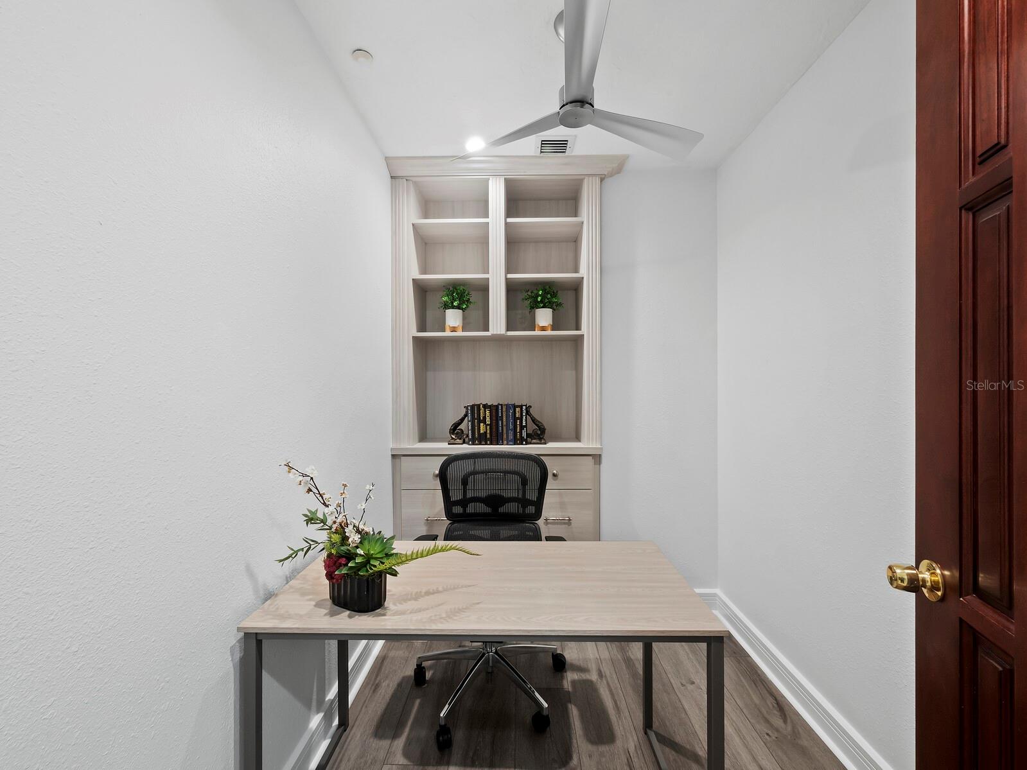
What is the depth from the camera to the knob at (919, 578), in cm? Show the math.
Edges: (886, 567), (945, 587)
Physical size across the line of sight ≈ 11.6 cm
Apparent size = sqrt((945 - 886)^2 + (587 - 567)^2) = 62 px
Focal length ≈ 420 px
Depth = focal length * physical size / apparent size = 420 * 11.6 / 62 = 78.6 cm
